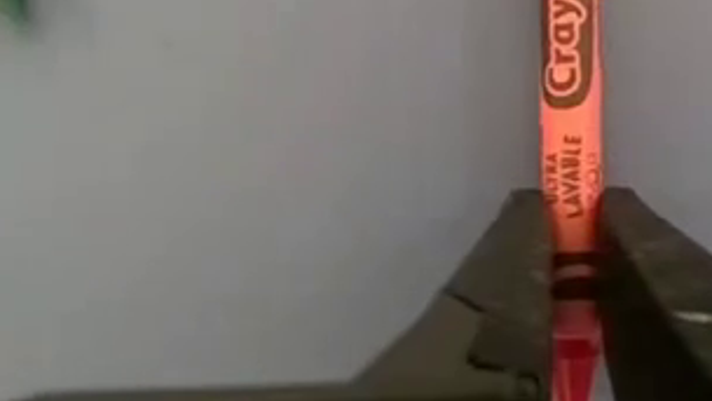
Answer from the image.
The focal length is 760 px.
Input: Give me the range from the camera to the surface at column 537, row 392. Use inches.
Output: 2.5 inches
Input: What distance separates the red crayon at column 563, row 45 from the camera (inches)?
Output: 4.0 inches
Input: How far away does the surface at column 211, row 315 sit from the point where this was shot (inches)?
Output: 4.5 inches
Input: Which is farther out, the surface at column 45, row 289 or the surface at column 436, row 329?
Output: the surface at column 45, row 289
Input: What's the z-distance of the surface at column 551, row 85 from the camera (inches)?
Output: 4.0 inches
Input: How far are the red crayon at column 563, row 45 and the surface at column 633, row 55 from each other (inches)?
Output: 0.5 inches
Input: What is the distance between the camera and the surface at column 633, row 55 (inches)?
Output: 4.2 inches
